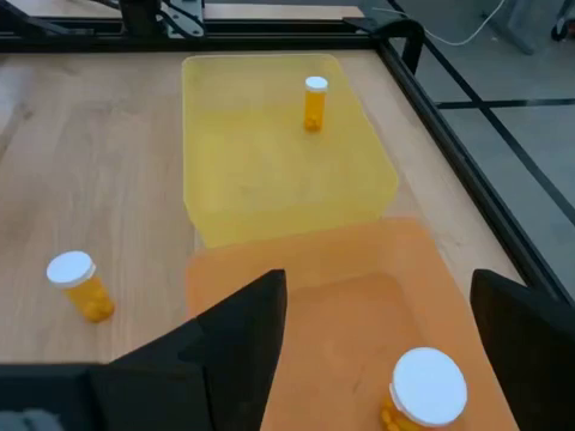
The lateral offset of the white cap near (71, 267) from the gripper fingertips is 19.2 centimetres to the left.
Only counting the approach direction, the white cap near (71, 267) is forward of the fingertip plane by 13.5 centimetres.
